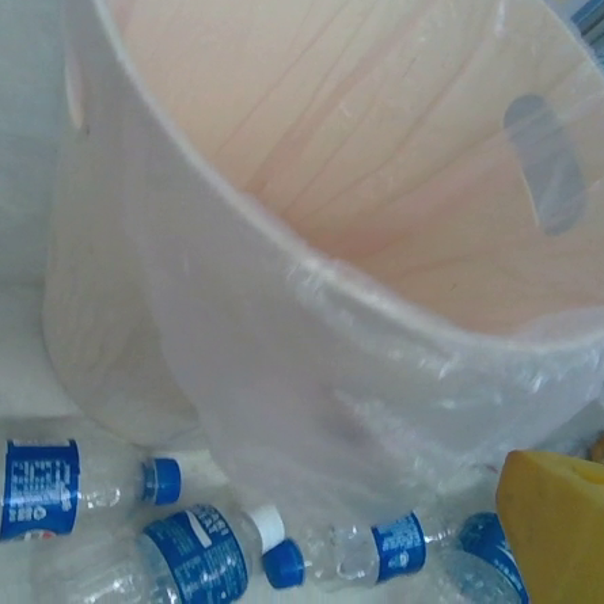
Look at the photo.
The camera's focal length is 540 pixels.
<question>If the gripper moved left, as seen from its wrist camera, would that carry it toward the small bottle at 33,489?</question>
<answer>yes</answer>
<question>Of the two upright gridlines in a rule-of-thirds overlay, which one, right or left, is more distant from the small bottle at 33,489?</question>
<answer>right</answer>
